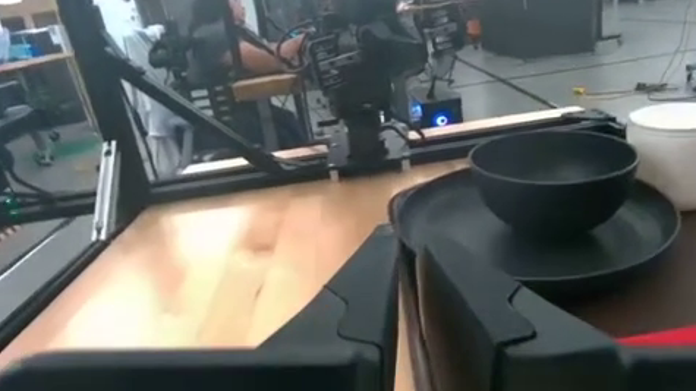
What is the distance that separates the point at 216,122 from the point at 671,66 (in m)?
4.561

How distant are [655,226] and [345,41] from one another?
369mm

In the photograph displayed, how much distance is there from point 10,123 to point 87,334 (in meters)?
0.470

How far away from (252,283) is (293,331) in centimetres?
42.9

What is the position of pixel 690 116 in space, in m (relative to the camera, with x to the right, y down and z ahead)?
(0.334, -0.077, 0.439)

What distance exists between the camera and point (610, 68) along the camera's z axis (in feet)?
14.132

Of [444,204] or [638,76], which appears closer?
[444,204]

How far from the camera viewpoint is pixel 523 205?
0.395m

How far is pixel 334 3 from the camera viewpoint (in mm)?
548

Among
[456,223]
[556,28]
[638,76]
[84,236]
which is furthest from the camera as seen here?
[556,28]

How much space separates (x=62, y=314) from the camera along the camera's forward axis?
0.483 meters

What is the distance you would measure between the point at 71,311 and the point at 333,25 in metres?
0.406

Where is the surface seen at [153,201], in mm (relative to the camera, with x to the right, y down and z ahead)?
(-294, 8, 737)

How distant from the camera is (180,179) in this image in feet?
2.491

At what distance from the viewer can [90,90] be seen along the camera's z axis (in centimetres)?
66.4

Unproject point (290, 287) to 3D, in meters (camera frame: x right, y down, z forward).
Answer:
(-0.053, 0.087, 0.459)

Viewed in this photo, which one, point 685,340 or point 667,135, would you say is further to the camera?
point 667,135

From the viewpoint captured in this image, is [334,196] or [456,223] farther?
[334,196]

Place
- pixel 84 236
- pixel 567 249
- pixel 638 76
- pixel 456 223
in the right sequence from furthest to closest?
pixel 638 76
pixel 84 236
pixel 456 223
pixel 567 249

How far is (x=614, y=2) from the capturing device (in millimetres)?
4579

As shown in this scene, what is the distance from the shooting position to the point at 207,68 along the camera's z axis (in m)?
2.137

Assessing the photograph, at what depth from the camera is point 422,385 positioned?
31.2cm

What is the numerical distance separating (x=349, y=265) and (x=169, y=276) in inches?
19.02
